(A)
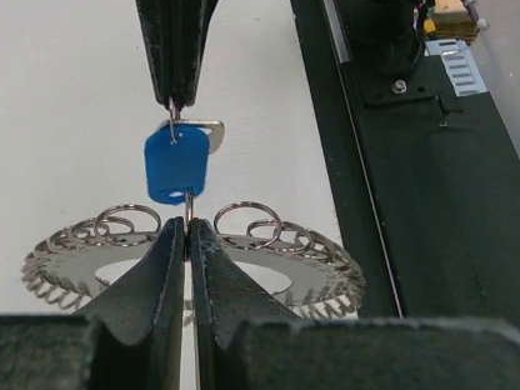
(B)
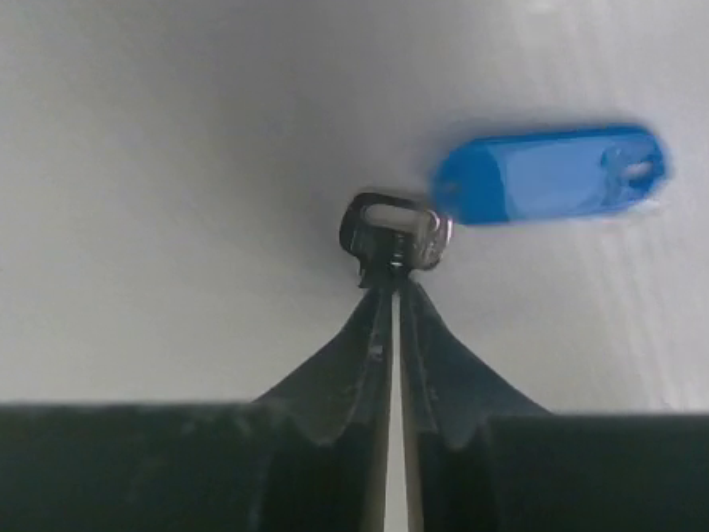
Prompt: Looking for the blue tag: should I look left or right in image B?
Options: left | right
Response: right

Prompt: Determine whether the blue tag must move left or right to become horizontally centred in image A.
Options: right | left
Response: right

